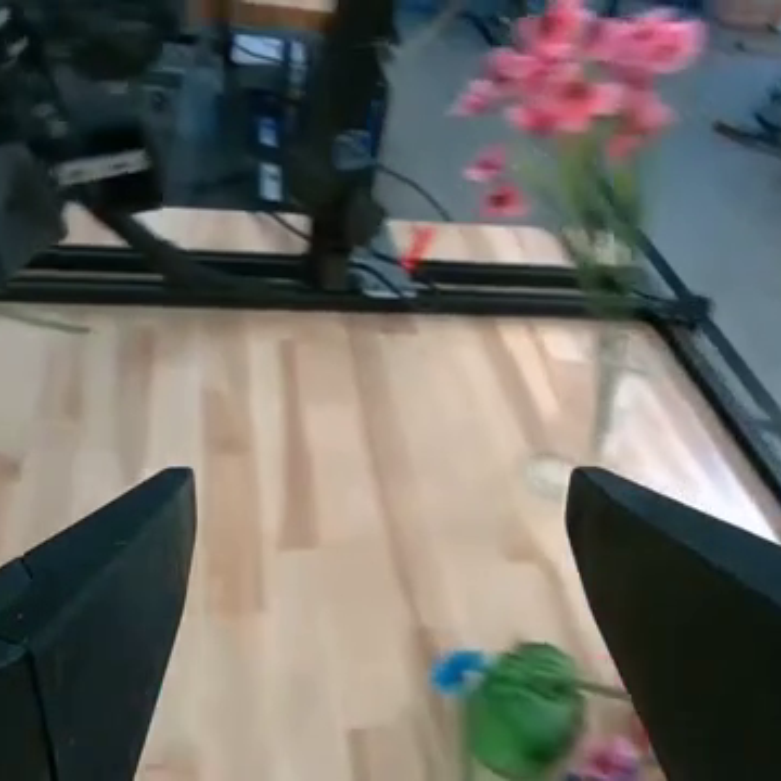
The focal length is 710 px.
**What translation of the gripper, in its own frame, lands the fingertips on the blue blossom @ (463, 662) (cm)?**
7.4 right / 27.5 down / 26.9 forward

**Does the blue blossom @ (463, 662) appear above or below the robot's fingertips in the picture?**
below

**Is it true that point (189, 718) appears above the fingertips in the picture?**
no

